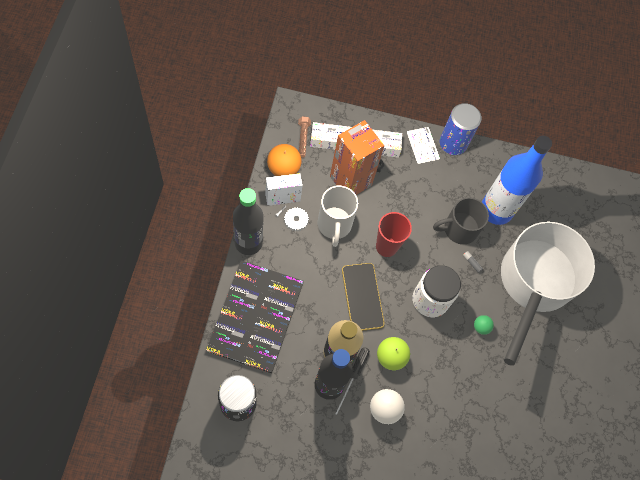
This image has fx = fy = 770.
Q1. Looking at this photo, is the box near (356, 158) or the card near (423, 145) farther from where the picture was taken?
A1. the card

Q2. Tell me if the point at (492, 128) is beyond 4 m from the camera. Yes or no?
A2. no

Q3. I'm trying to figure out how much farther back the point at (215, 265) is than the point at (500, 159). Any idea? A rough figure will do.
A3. 0.6 m

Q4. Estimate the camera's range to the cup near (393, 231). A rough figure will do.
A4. 1.6 m

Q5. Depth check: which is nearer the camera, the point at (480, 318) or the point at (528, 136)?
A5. the point at (480, 318)

